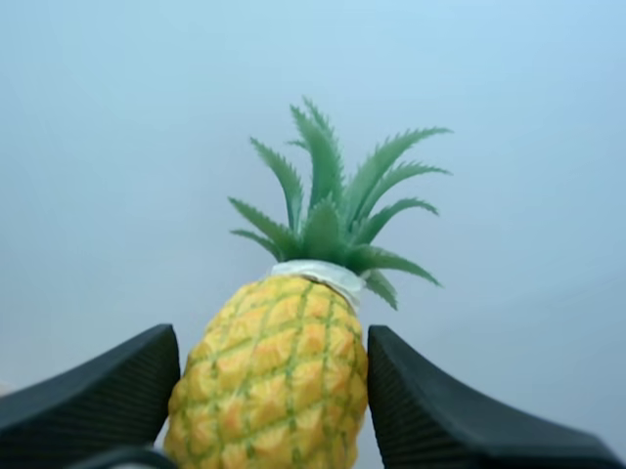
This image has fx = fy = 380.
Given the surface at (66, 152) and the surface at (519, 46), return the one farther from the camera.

the surface at (66, 152)

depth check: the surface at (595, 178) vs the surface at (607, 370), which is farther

the surface at (607, 370)

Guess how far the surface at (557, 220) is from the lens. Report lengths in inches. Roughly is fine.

10 in

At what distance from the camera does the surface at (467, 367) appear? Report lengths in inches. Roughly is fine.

12 in

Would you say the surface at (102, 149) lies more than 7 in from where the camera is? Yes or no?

yes

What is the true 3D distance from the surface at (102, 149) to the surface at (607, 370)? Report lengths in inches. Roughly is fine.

18 in

